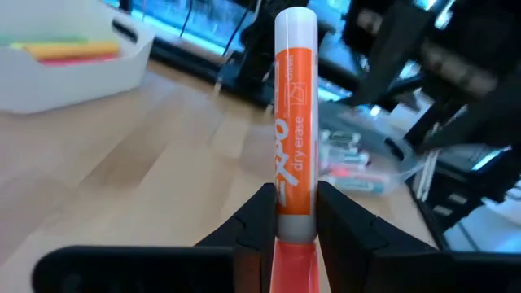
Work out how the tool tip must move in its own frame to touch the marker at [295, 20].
Right 0.3 centimeters, up 6.7 centimeters and forward 1.6 centimeters.

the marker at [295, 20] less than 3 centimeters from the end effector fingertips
No.

